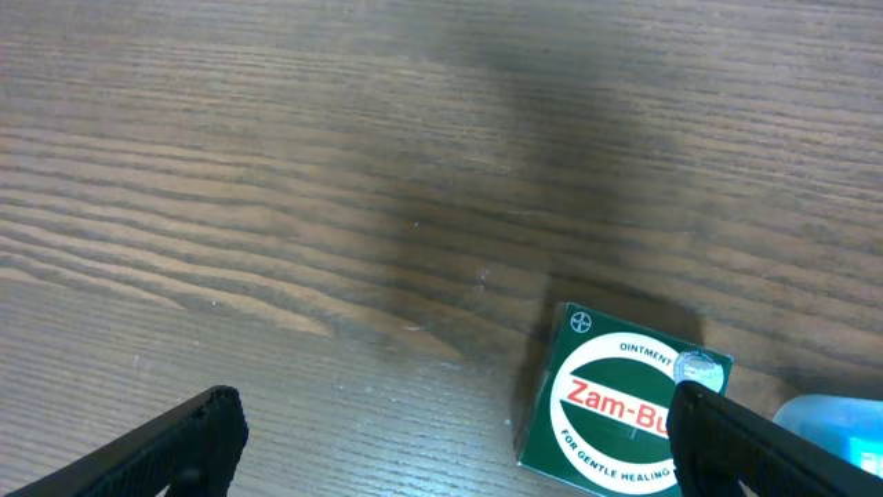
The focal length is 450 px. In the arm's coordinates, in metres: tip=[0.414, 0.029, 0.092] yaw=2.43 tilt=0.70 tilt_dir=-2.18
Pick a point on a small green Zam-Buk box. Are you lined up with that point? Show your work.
Small green Zam-Buk box: pixel (596, 436)
Where the gripper would land if lowered straight down: (461, 383)
Offset right in the picture ~ 0.051 m
Offset up in the picture ~ -0.016 m
Picture right, in the arm's axes = (cos(yaw), sin(yaw)) = (cos(2.43), sin(2.43)) = (-0.757, 0.653)
Picture up, in the arm's axes = (-sin(yaw), cos(yaw)) = (-0.653, -0.757)
Move = offset right * picture right + offset up * picture up = 0.051 * (-0.757, 0.653) + (-0.016) * (-0.653, -0.757) = (-0.028, 0.045) m
Target = tip + move = (0.414, 0.029) + (-0.028, 0.045) = (0.386, 0.074) m
Distance to move = sqrt((-0.028)**2 + 0.045**2) = 0.053 m
Lined up (within 0.02 m)? 0.053 >= 0.02, so no
